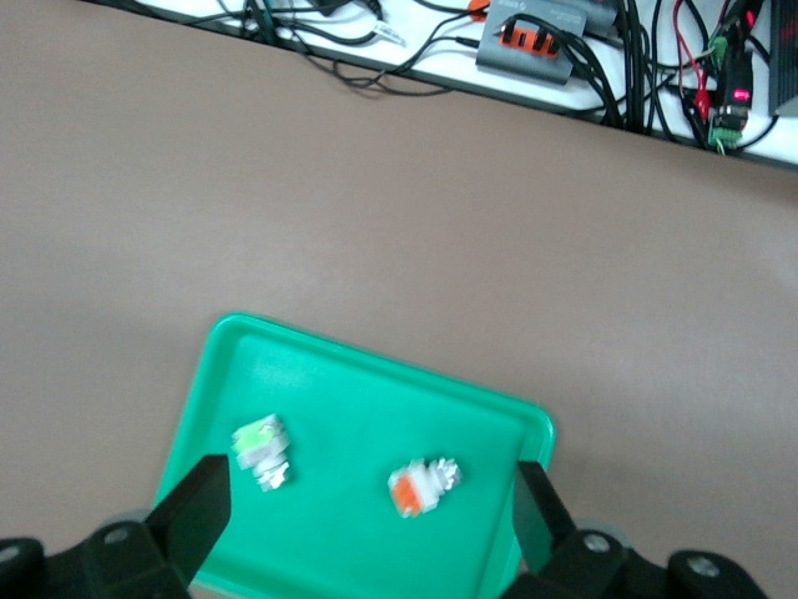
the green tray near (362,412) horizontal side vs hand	left
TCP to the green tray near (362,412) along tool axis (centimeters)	30.0
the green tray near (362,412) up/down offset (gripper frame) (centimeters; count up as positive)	-6.8
